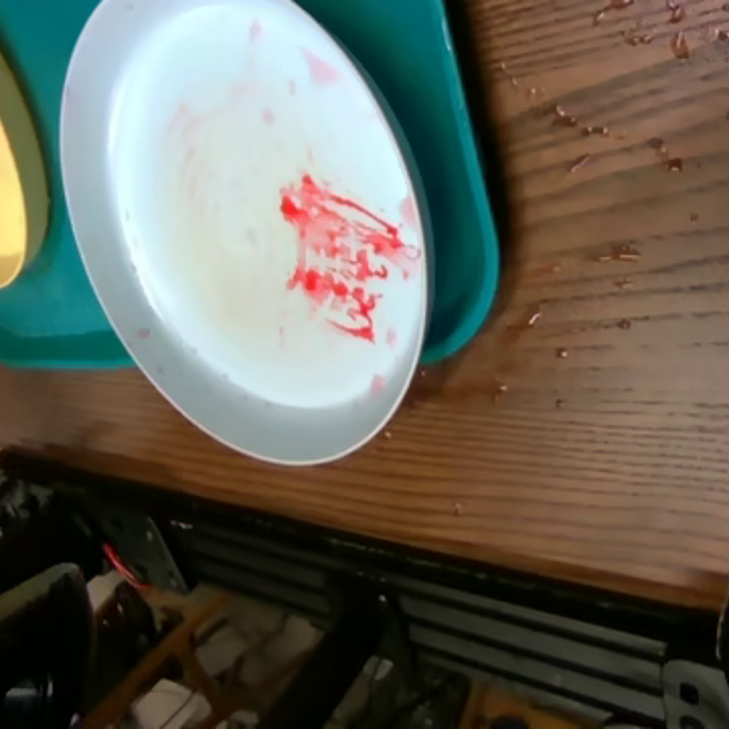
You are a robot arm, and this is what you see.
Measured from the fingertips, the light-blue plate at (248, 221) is 0.207 metres away.
